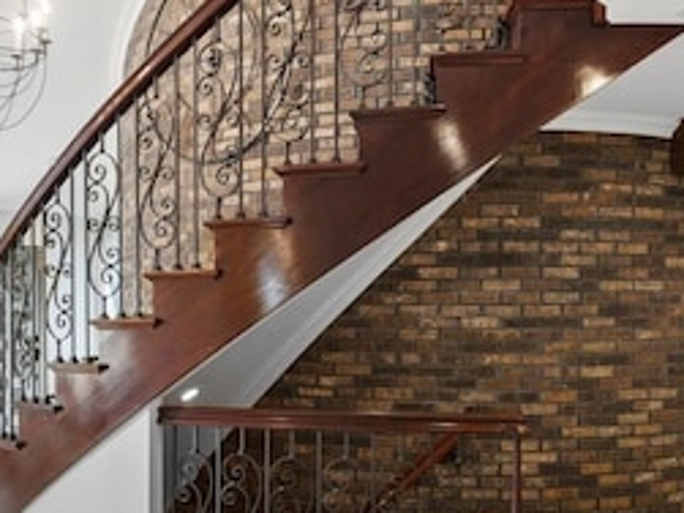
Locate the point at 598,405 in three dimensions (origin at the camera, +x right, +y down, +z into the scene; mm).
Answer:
(1487, 876, 4330)

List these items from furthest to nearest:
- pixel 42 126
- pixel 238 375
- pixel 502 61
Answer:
1. pixel 42 126
2. pixel 238 375
3. pixel 502 61

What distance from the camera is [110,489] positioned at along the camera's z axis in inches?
130

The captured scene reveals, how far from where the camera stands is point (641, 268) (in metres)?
4.50

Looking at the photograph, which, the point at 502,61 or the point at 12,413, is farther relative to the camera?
the point at 12,413

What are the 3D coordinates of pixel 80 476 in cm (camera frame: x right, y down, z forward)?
(-123, 104, 342)

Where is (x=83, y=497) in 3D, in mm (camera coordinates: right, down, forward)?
(-1211, 1136, 3403)

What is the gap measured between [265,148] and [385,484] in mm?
1996

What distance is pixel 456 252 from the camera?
4296 millimetres

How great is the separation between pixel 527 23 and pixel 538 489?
2.58 meters

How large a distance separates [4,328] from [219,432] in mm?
1608

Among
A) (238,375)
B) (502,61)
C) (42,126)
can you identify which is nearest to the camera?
(502,61)

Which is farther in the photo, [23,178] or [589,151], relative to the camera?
[23,178]

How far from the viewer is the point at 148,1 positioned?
522 cm

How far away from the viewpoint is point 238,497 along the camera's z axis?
178 inches

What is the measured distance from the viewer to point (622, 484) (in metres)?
4.34

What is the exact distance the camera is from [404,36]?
3.87 m

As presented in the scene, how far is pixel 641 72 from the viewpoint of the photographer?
369 cm

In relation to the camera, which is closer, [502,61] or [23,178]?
[502,61]

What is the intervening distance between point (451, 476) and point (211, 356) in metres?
1.90

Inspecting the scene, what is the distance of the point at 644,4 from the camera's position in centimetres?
279

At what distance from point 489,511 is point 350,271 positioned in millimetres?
1744

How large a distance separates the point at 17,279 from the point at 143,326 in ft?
4.42
